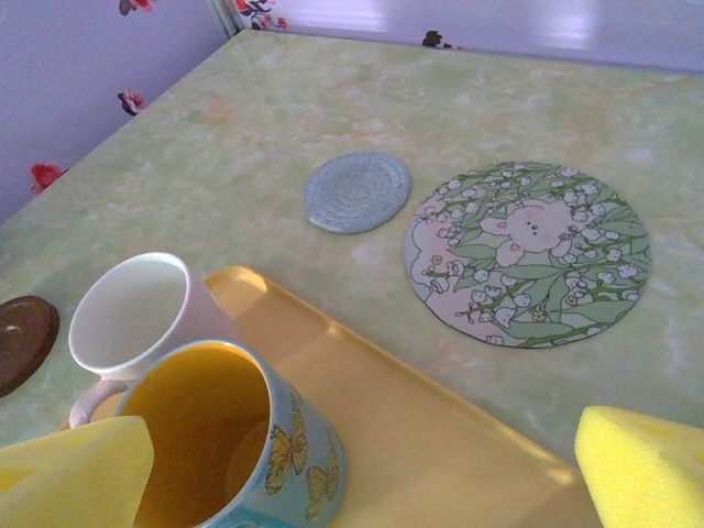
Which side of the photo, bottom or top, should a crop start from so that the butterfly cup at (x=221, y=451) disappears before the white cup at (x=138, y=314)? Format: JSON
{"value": "bottom"}
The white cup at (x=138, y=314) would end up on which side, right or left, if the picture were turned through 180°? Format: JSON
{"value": "right"}
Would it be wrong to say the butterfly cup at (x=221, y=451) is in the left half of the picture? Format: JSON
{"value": "no"}
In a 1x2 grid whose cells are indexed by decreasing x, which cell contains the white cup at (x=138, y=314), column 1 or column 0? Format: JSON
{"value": "column 1"}
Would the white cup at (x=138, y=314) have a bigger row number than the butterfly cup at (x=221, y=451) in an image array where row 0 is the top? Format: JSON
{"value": "no"}
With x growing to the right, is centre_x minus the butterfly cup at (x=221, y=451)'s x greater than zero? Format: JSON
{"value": "yes"}
